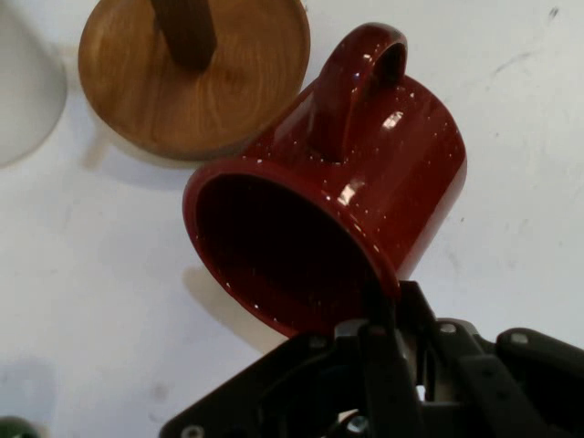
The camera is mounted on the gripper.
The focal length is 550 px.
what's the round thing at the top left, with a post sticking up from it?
It's a wooden stand with a round base, probably a mug holder.

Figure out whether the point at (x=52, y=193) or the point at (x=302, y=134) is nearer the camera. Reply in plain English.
Comparing the point at (x=302, y=134) and the point at (x=52, y=193), the smaller distance from the camera belongs to the point at (x=302, y=134).

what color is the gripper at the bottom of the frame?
The gripper is black.

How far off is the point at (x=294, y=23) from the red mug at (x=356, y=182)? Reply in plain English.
The real-world distance between the red mug at (x=356, y=182) and the point at (x=294, y=23) is approximately 8.3 in.

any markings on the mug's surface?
small light specks

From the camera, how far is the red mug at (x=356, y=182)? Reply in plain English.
The red mug at (x=356, y=182) appears at a camera distance of 6.6 in.

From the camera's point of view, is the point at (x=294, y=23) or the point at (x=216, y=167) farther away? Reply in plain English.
Checking the point at (x=216, y=167) against the point at (x=294, y=23), the farther from the camera turns out to be the point at (x=294, y=23).

